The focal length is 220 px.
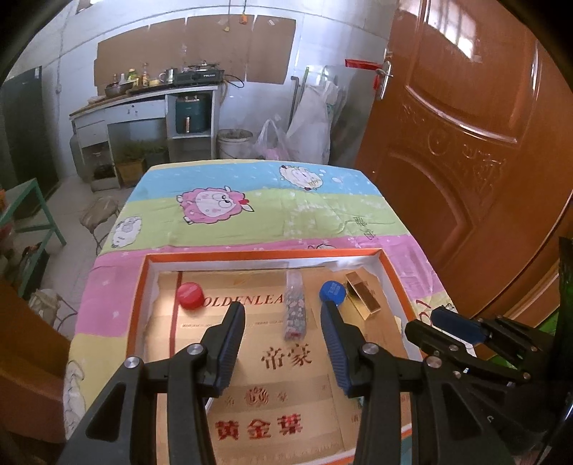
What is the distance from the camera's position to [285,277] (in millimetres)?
261

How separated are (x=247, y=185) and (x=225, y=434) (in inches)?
15.16

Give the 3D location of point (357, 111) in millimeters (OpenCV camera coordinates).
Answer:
(484, -924, 1196)

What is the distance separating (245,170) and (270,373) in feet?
1.277

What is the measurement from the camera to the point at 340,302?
0.240 metres

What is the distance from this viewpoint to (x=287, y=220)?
0.339m

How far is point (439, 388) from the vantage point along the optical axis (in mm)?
50

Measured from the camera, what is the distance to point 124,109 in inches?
36.84

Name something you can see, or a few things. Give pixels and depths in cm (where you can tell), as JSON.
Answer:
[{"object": "stove", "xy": [198, 77], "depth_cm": 95.2}, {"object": "gold box", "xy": [362, 295], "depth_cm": 23.3}, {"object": "red cap", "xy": [189, 295], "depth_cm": 21.2}, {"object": "brown door", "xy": [466, 143]}, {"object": "blue cap", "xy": [332, 292], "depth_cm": 23.8}, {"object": "cartoon sheep cloth", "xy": [251, 200], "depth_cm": 36.4}]

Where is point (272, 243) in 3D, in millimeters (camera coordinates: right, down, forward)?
(-17, -9, 302)

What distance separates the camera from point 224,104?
1.453 m

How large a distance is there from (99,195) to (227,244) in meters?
1.822

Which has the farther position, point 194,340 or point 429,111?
point 429,111

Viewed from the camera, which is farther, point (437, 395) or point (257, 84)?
point (257, 84)

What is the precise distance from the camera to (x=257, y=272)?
261mm

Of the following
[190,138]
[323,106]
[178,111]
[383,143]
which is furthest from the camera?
[190,138]

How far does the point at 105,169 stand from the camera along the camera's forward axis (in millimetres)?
1273

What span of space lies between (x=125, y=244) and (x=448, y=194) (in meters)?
0.753
